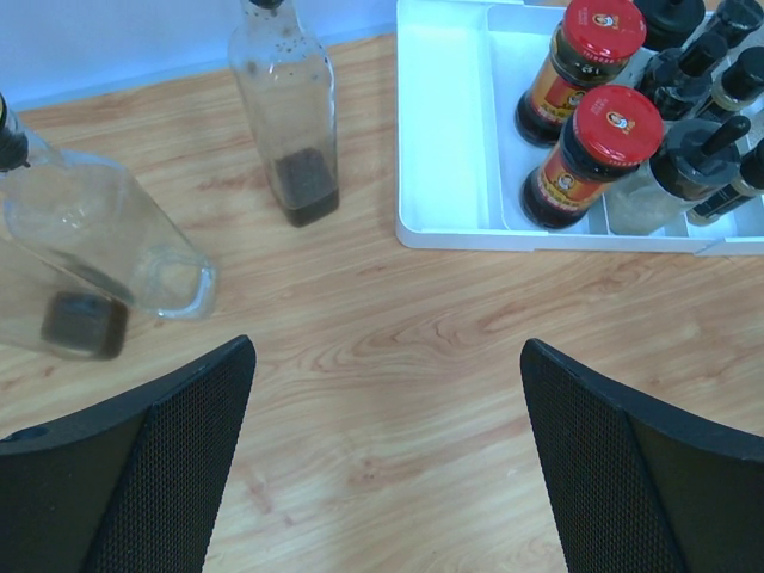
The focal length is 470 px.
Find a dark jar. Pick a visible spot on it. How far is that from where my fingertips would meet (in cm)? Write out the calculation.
Where the fingertips would meet: pixel (386, 354), depth ≈ 14.9 cm
Dark jar: pixel (614, 131), depth ≈ 33.7 cm
Ahead = object depth - fingertip depth = 33.7 - 14.9 = 18.8 cm
Right of the fingertips ≈ 16.5 cm
Down from the fingertips ≈ -13.6 cm
Straight-line distance = sqrt(ahead^2 + right^2 + down^2) = sqrt(18.8^2 + 16.5^2 + (-13.6)^2) = 28.5 cm
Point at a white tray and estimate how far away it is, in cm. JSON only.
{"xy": [470, 54], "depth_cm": 51.5}
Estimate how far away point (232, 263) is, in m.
0.433
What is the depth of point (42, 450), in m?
0.063
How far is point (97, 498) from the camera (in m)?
0.071
